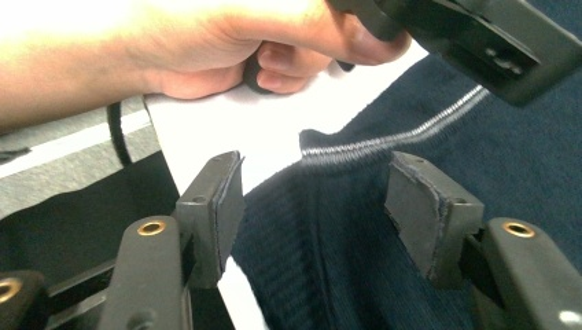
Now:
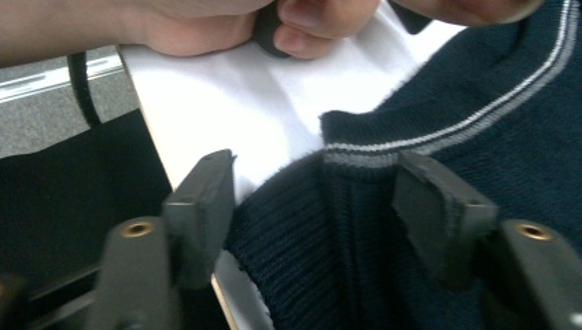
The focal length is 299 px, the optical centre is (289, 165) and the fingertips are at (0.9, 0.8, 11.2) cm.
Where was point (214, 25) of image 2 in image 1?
[212, 74]
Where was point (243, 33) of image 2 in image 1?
[235, 78]
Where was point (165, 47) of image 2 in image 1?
[177, 93]
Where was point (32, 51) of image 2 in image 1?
[81, 105]
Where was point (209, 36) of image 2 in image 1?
[209, 83]
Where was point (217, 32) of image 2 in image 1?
[214, 79]
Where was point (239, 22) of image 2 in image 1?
[231, 71]
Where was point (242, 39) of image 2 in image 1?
[235, 83]
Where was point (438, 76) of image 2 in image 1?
[395, 98]
